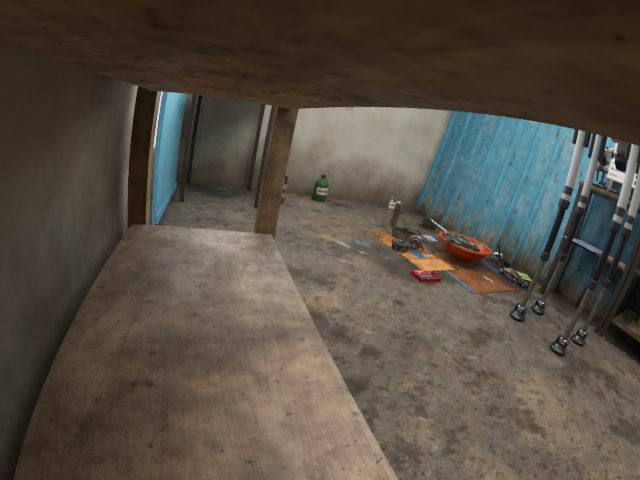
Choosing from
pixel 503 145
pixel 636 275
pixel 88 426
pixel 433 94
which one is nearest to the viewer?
pixel 433 94

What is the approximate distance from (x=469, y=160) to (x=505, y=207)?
0.686 metres

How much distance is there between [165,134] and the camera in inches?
58.07

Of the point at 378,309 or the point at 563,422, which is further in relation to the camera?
the point at 378,309

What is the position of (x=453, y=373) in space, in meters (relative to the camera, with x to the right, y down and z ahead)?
(0.457, 0.457, 0.907)

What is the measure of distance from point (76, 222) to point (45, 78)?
1.147 ft

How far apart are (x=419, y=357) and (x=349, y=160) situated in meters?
2.357

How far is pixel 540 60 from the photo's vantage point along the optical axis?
3.62 inches

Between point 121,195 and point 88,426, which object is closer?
point 88,426

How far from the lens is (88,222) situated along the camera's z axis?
2.041 feet

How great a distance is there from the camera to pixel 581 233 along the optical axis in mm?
1737

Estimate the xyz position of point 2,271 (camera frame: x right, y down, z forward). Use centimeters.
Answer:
(-45.6, 4.5, 26.5)

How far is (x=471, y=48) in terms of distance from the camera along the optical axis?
0.370 feet

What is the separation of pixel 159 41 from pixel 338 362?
90.2cm

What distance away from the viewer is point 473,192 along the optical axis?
2.741 metres

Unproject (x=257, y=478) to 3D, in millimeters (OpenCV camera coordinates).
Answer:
(-78, 296, 292)

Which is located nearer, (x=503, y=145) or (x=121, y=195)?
(x=121, y=195)

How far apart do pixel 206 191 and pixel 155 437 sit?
2337 millimetres

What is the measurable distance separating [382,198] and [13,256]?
10.647 feet

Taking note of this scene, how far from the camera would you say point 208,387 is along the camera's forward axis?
0.416 metres

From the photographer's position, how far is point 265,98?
2.223 ft

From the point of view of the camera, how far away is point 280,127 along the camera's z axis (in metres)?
0.957

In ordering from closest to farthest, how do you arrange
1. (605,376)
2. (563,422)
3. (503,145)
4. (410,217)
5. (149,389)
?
(149,389) < (563,422) < (605,376) < (503,145) < (410,217)
